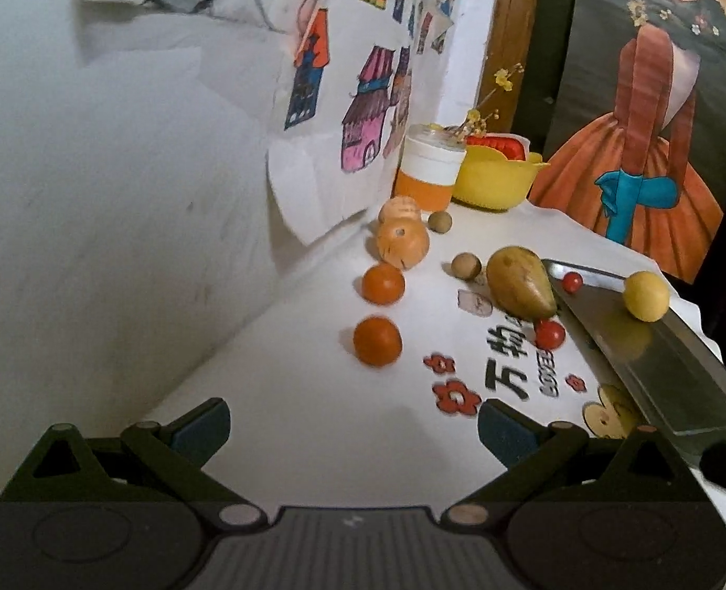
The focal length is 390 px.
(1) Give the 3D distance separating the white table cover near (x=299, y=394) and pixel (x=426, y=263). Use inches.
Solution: 8.6
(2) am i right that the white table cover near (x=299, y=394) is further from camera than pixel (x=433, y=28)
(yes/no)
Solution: No
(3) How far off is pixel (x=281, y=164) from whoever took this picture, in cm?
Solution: 22.2
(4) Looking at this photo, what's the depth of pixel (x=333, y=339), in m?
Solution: 0.243
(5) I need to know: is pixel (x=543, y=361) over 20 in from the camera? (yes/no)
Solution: No
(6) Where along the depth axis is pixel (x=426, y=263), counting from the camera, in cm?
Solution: 37.6
